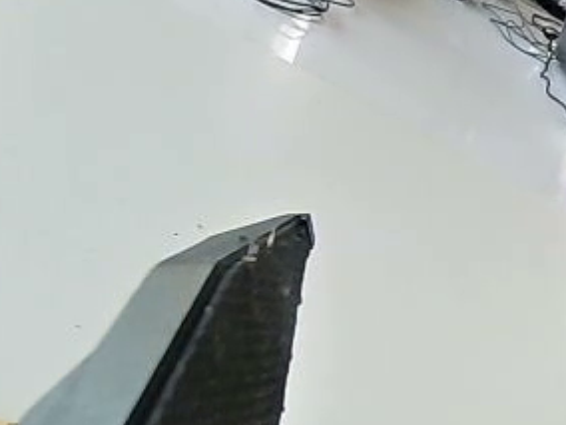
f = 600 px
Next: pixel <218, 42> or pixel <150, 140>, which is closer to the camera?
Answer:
pixel <150, 140>
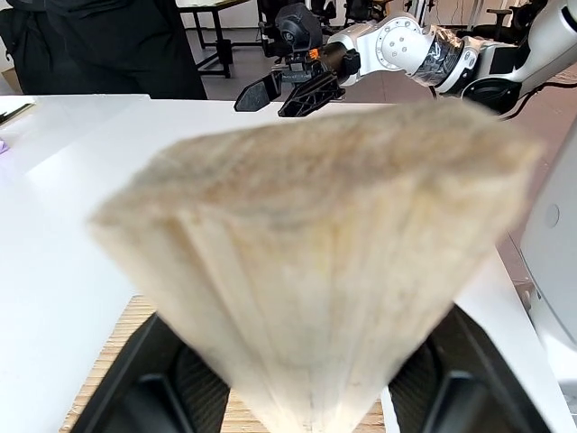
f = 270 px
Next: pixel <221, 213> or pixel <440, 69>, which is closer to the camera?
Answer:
pixel <221, 213>
